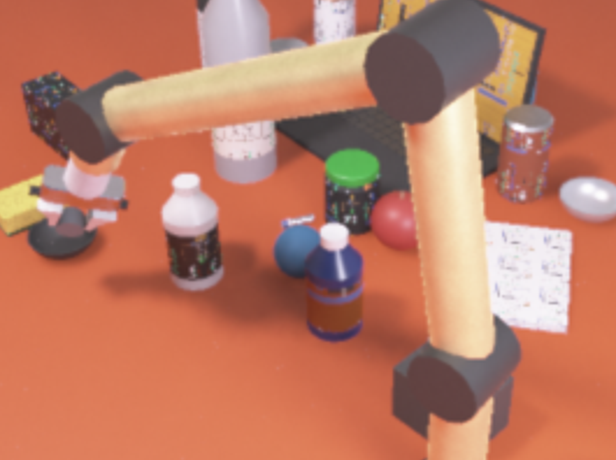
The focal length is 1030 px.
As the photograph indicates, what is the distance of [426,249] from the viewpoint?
0.795m

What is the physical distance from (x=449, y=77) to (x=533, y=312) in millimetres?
576

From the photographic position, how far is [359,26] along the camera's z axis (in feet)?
5.989

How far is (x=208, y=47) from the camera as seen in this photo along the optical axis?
1337 millimetres

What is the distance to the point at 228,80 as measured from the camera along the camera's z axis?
84.9cm

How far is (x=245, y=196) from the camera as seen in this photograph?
4.659ft

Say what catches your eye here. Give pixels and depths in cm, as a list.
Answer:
- book [528,275]: 125.6 cm
- bowl [591,198]: 138.5 cm
- bottle [333,286]: 113.4 cm

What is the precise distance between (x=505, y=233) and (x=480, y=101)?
25.0cm

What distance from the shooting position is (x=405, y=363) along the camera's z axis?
105.2 centimetres

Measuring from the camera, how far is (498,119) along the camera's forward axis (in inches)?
57.62

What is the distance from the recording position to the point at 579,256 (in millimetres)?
1296

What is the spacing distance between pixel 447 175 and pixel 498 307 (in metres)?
0.496

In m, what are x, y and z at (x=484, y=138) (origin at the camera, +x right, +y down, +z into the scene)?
(0.260, -0.135, 1.496)

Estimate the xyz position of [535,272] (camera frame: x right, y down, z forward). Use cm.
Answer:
(28.2, 5.3, 125.9)
